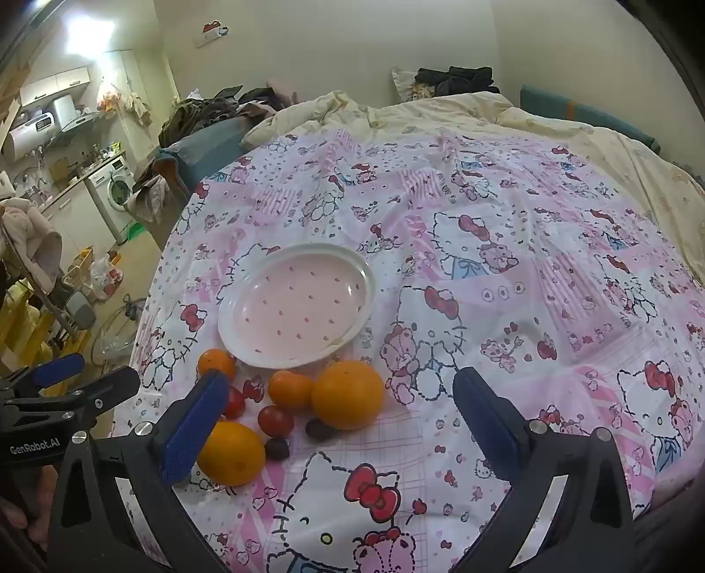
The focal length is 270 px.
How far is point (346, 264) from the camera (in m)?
0.36
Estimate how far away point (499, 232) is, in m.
0.35
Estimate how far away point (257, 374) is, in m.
0.28
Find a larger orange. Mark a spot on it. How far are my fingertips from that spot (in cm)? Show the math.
Where the fingertips would meet: pixel (343, 368), depth ≈ 12.9 cm
Larger orange: pixel (348, 392), depth ≈ 20.4 cm
Forward = object depth − fingertip depth = 20.4 − 12.9 = 7.5 cm
Right of the fingertips ≈ 0.5 cm
Down from the fingertips ≈ 4.1 cm
Total distance = √(forward² + right² + down²) = √(7.5² + 0.5² + 4.1²) = 8.6 cm
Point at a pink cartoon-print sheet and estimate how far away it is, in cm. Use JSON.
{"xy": [512, 263], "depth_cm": 30.3}
